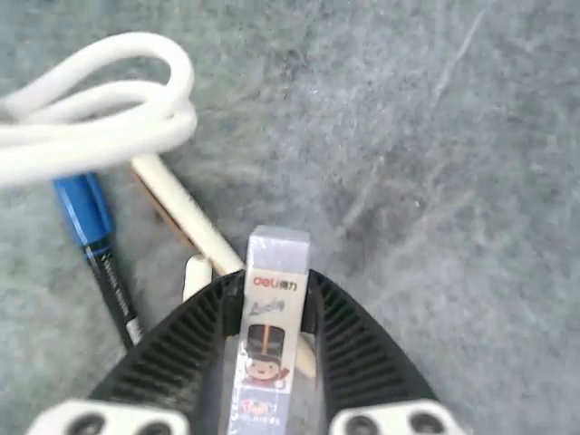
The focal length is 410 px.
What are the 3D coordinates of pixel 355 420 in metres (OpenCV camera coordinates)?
(0.011, 0.037, 0.076)

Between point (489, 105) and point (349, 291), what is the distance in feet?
0.316

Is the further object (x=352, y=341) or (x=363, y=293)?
(x=363, y=293)

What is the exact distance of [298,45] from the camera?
0.521 feet

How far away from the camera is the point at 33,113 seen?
6.53 inches

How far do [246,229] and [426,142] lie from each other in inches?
3.30

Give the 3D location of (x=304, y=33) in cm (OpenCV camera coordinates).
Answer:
(0.2, -7.1, 15.8)

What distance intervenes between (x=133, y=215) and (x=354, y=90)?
0.354 feet

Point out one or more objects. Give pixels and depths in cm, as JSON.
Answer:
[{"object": "small white eraser", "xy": [277, 253], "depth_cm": 12.0}]

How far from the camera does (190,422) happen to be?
76 millimetres

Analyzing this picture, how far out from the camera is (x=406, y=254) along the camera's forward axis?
179mm

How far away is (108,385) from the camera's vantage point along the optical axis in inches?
3.19

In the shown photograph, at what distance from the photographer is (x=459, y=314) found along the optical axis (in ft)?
0.608

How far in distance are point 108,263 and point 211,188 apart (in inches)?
2.25

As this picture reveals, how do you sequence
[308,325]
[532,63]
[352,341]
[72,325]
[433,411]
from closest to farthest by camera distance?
[433,411]
[352,341]
[308,325]
[532,63]
[72,325]

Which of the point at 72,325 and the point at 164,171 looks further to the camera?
the point at 72,325

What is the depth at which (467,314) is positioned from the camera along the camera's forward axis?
0.185 meters

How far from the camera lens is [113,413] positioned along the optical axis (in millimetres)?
74
